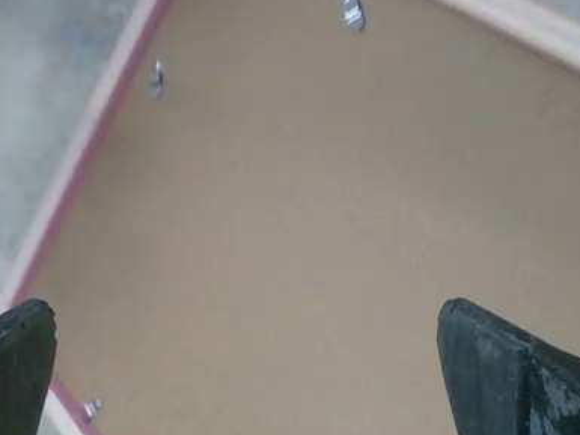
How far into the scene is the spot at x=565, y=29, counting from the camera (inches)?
Approximately 10.8 inches.

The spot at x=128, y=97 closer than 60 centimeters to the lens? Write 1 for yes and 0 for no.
1

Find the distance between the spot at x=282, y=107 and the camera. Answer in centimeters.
Approximately 34.3 centimeters.

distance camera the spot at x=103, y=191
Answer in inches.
Approximately 16.3 inches.

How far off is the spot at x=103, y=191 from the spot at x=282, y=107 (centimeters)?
Approximately 14.1 centimeters.

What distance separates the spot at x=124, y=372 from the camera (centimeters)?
Approximately 38.7 centimeters.

